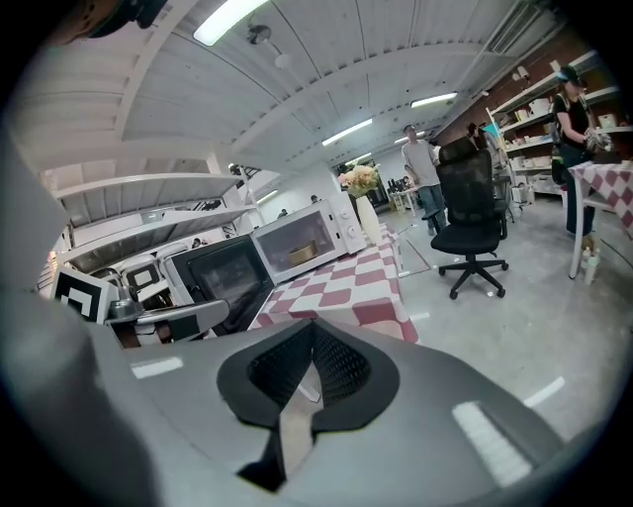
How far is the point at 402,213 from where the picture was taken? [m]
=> 4.52m
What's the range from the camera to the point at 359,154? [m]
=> 4.67m
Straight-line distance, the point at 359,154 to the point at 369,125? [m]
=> 1.40m
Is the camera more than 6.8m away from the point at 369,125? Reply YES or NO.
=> NO
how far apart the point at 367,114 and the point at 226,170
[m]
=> 3.42m
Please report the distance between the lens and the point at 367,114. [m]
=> 2.80m
